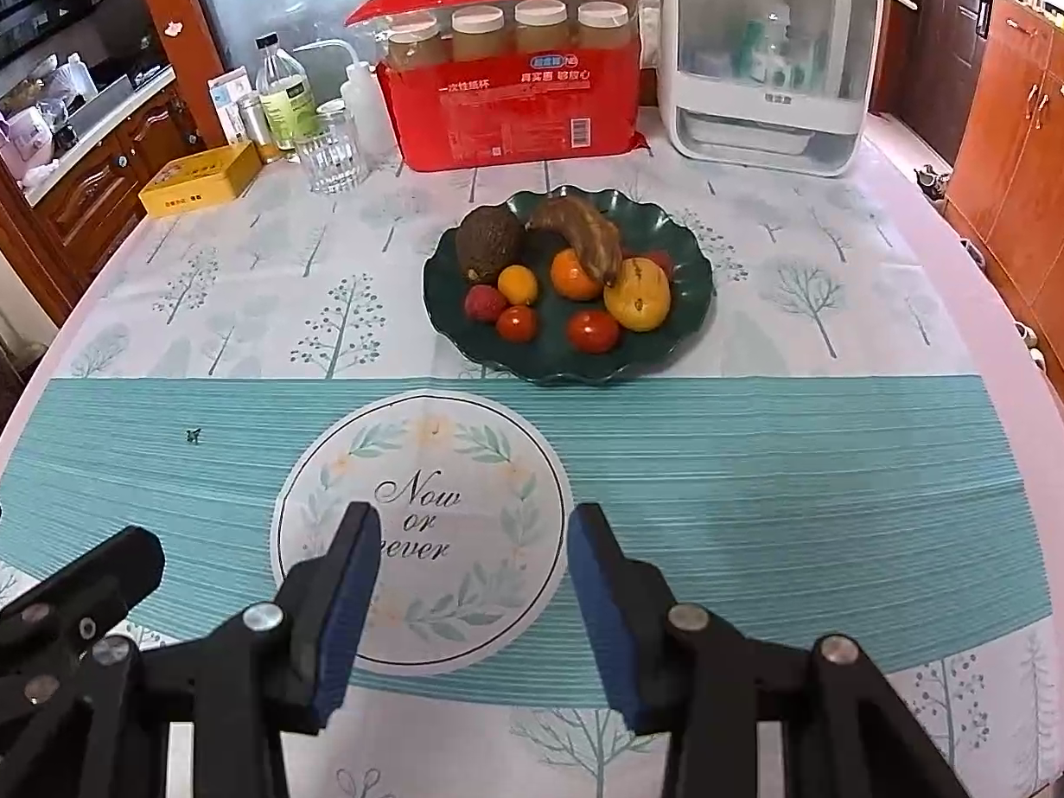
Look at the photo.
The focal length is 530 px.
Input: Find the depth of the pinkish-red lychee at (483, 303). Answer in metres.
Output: Roughly 0.409 metres
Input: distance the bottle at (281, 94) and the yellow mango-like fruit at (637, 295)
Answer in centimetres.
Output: Roughly 56.4 centimetres
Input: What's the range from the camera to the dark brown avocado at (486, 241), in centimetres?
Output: Roughly 42.3 centimetres
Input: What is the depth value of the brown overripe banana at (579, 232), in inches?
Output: Roughly 14.9 inches
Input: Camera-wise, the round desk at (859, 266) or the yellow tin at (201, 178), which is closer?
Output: The round desk
